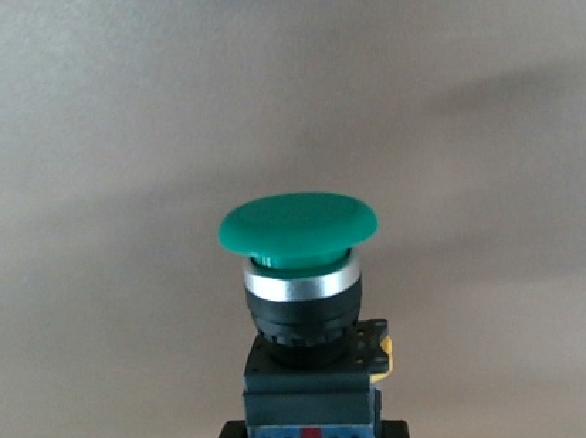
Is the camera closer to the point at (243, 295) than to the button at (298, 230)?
no
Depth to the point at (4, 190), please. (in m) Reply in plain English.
The distance from the camera to the point at (4, 190) is 0.265 m.
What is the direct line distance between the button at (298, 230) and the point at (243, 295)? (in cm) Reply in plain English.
distance from the button at (298, 230) to the point at (243, 295) is roughly 13.4 cm
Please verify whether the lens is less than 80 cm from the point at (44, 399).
yes
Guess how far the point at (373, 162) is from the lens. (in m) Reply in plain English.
In this image, the depth of the point at (373, 162) is roughly 0.207 m.
